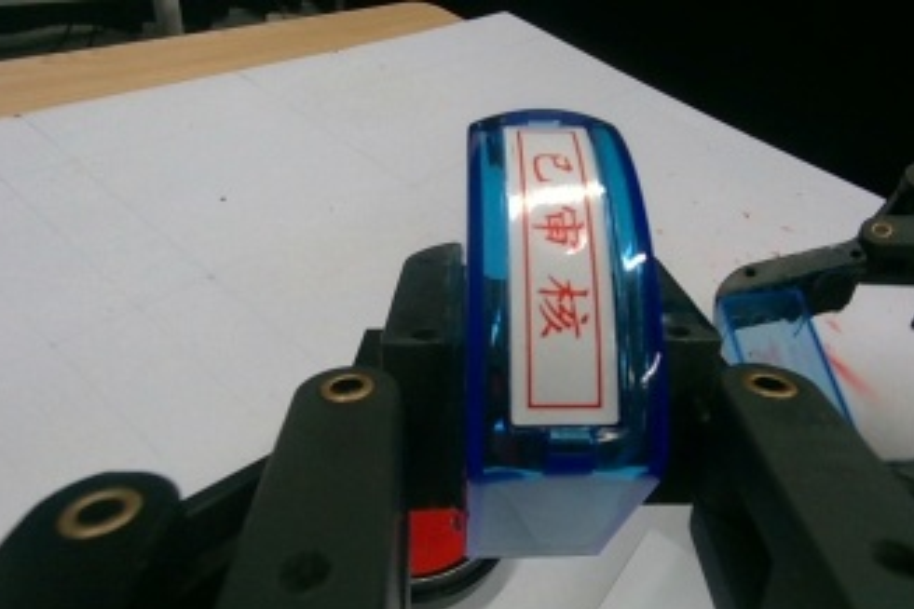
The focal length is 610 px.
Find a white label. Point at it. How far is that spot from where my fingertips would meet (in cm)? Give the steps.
Where the fingertips would meet: at (522, 309), depth ≈ 10.8 cm
White label: at (557, 247), depth ≈ 8.0 cm
Forward = object depth - fingertip depth = 8.0 - 10.8 = -2.8 cm
Right of the fingertips ≈ 0.4 cm
Down from the fingertips ≈ -0.7 cm
Total distance = √(forward² + right² + down²) = √((-2.8)² + 0.4² + (-0.7)²) = 2.9 cm
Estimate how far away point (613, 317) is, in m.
0.078
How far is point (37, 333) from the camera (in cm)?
21.0
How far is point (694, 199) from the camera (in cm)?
38.2
